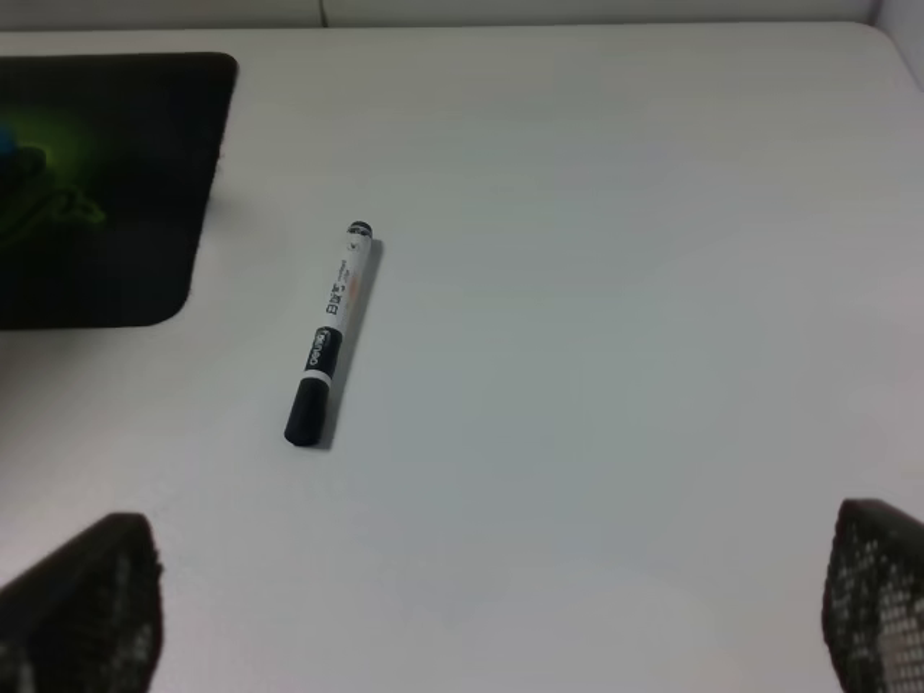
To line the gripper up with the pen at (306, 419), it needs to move 8 cm left.
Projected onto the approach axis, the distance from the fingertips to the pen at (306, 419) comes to 27 cm.
